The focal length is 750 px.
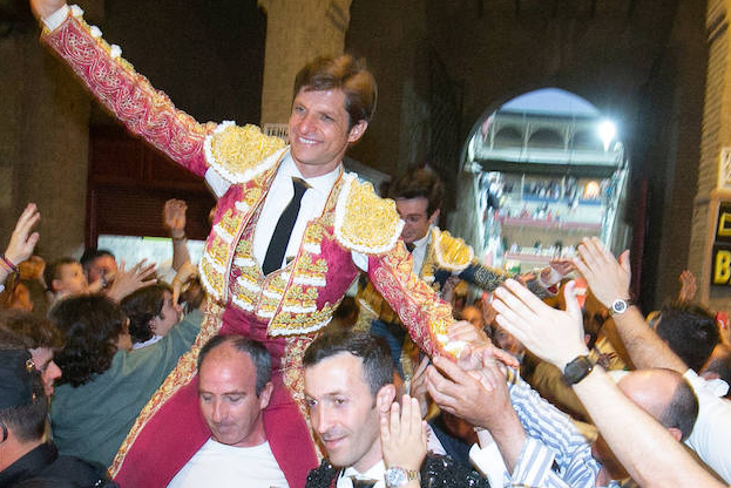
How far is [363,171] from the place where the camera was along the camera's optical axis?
313 inches

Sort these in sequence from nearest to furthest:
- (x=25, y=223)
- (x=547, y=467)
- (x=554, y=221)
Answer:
1. (x=547, y=467)
2. (x=25, y=223)
3. (x=554, y=221)

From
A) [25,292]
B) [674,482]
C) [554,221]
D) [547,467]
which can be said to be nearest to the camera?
[674,482]

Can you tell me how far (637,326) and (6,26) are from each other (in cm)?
795

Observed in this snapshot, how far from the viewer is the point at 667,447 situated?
1.52 m

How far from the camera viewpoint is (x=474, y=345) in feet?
6.95

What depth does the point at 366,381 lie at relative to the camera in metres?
2.05

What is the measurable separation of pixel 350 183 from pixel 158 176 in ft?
22.7

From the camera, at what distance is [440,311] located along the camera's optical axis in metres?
2.36

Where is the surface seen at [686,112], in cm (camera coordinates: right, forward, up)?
(455, 1046, 183)

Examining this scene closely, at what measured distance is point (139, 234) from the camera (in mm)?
9406

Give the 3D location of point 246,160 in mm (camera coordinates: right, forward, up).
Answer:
(-419, 2827, 289)

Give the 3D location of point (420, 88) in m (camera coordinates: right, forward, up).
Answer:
(0.87, 11.58, 2.28)

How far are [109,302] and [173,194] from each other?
249 inches

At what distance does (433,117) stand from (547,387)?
369 inches

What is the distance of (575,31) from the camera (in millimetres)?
14905

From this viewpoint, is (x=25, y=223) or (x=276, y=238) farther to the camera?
(x=25, y=223)

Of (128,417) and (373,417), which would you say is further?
(128,417)

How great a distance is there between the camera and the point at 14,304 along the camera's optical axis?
5855 millimetres

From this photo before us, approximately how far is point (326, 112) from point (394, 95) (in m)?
7.97

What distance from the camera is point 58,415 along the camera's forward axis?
10.4ft

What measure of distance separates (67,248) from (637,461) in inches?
318

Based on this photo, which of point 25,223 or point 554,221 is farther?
point 554,221
